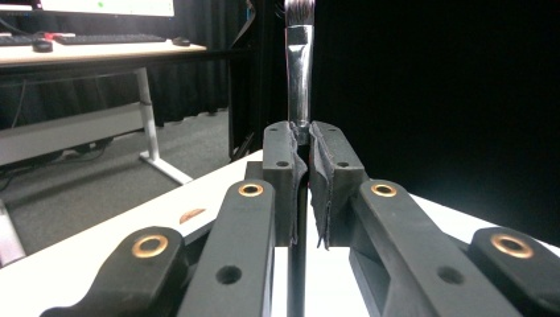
Q: Would the keyboard @ (105,38) be more than 540mm from the camera in this shot?
A: Yep.
Q: Which is nearest the camera out of the brush @ (297,79) and the point at (136,165)? Answer in a sentence.
A: Looking at the brush @ (297,79) and the point at (136,165), the camera sits closer to the brush @ (297,79).
Q: Depth estimate for the point at (431,114), please. Answer in a sentence.
A: Seen from the camera, the point at (431,114) lies at a depth of 629mm.
Q: What's the camera's distance to the point at (250,31)? Answer in a sentence.
A: The camera sees the point at (250,31) at a depth of 1262mm.
Q: Range to the point at (155,177)? Answer in a sentence.
A: Along the camera's viewing axis, the point at (155,177) is 1649mm out.
